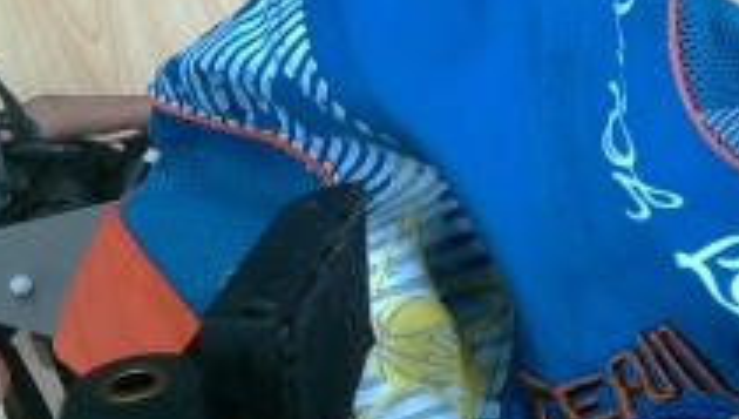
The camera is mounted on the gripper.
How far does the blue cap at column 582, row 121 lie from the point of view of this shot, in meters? Approximately 0.121 meters
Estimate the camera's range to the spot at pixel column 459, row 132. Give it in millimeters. Approximately 100 millimeters
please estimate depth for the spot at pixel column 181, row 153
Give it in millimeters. Approximately 180 millimeters
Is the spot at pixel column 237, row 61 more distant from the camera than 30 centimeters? Nope
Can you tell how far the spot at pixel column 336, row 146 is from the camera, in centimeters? Approximately 13.7 centimeters
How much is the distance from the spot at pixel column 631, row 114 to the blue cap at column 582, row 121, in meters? Approximately 0.017 meters
